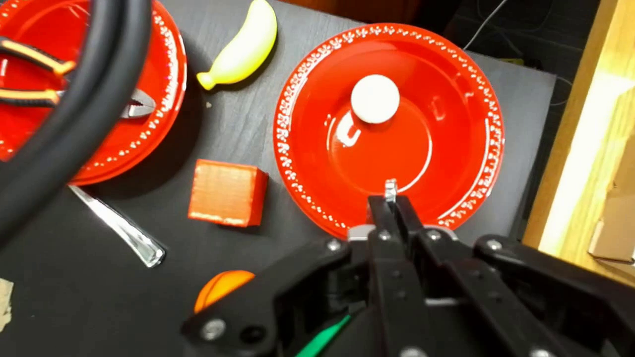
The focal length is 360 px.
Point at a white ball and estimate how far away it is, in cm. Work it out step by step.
Position in the image: (375, 98)
Edges: (350, 99), (399, 99)
Apparent span = 399 − 350 = 49 px
Actual span ≈ 4.1 cm
Depth = focal length × actual span / apparent span = 360 × 4.1 / 49 = 30.1 cm
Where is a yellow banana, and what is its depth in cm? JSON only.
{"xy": [243, 50], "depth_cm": 31.9}
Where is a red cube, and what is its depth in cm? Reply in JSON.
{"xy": [223, 193], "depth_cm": 28.2}
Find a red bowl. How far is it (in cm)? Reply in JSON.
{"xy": [447, 144], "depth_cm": 31.4}
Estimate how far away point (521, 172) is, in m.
0.326
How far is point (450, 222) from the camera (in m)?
0.273
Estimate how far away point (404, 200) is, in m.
0.159
